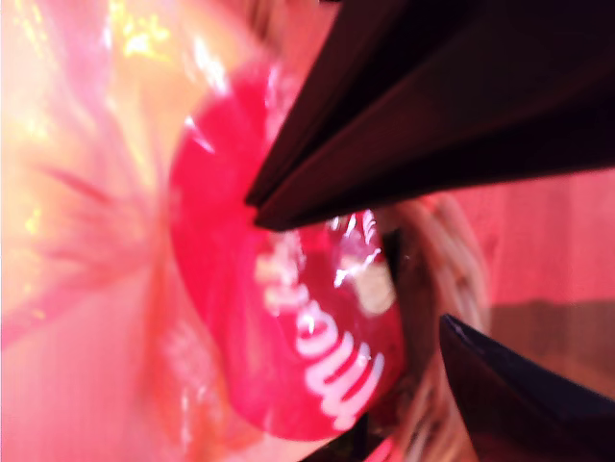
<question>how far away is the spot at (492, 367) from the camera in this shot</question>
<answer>3.9 inches.</answer>
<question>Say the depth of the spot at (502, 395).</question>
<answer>3.7 inches.</answer>
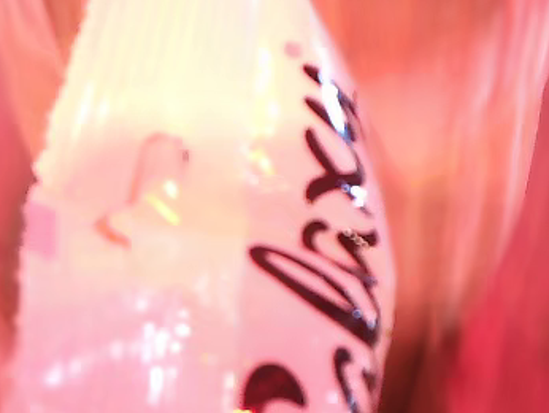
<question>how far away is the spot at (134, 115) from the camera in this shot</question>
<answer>3.4 inches.</answer>
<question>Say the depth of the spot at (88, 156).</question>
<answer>3.3 inches.</answer>
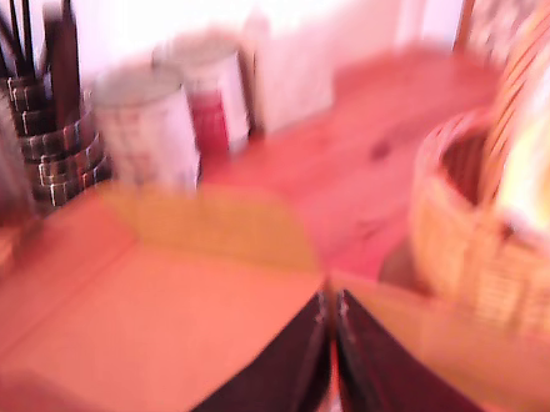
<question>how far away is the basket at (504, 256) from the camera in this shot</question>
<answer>13.6 inches.</answer>
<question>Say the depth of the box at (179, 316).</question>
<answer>16.6 inches.</answer>
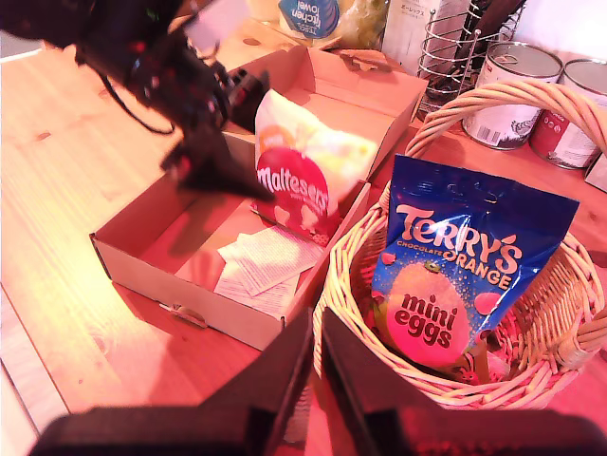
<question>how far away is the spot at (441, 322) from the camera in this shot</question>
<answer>11.9 inches.</answer>
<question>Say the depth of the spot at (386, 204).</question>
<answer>14.0 inches.</answer>
